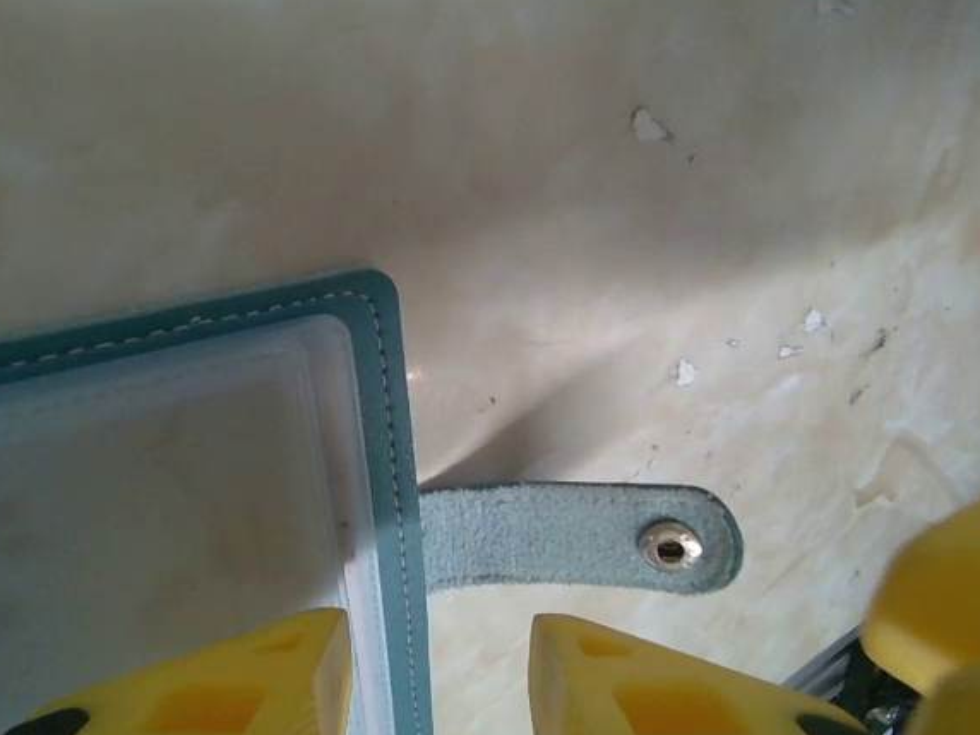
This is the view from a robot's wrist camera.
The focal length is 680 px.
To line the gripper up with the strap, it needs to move 2.5 cm right.
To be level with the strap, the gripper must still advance 2.6 cm.
